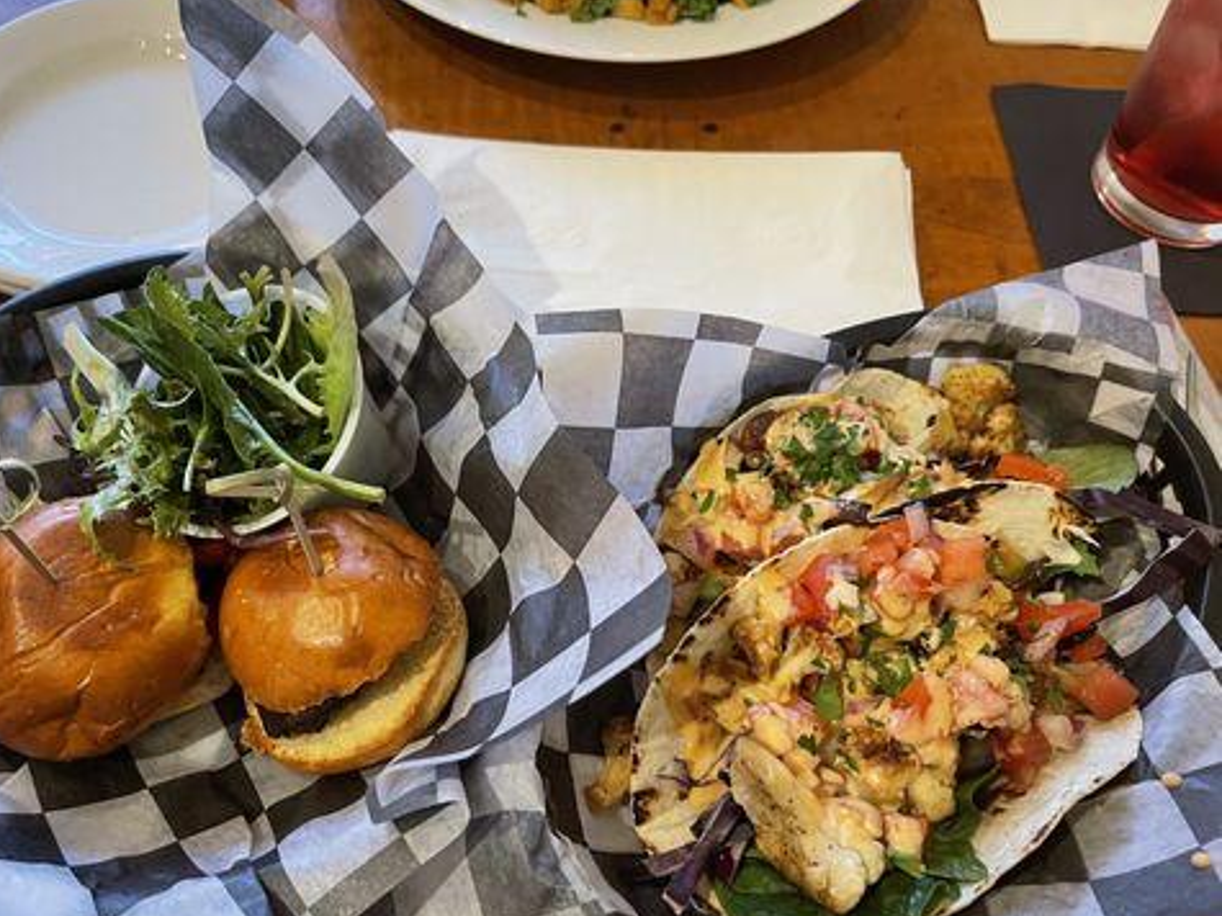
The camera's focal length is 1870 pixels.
Given 1.4 m, is the white ceramic plate located at 60,142 nearer the camera than that? yep
Can you tell me whether the white napkin located at 683,230 or the wooden skewer pick located at 279,495 is closer to the camera? Reply in plain English. Of the white napkin located at 683,230 and the wooden skewer pick located at 279,495, the one in front from the camera's view is the wooden skewer pick.
Compute the depth of the spot at pixel 194,755 in camera coordinates. Reply in plain English. The spot at pixel 194,755 appears at a camera distance of 0.592 m.
How far away does the toasted brioche bun located at 81,634 sit from the point where this was shot? Reply in plain English. The toasted brioche bun located at 81,634 lies at roughly 0.559 m from the camera.
How far away does the soft tortilla located at 996,824 sit from the point where this was shot? Reply in plain English. The soft tortilla located at 996,824 has a depth from the camera of 0.545 m.
Determine whether the spot at pixel 893,119 is positioned farther from the camera than the spot at pixel 662,340. yep
From this vantage point, how far off is the spot at pixel 1102,75? Reply in plain English. The range from the camera to the spot at pixel 1102,75 is 0.792 m.
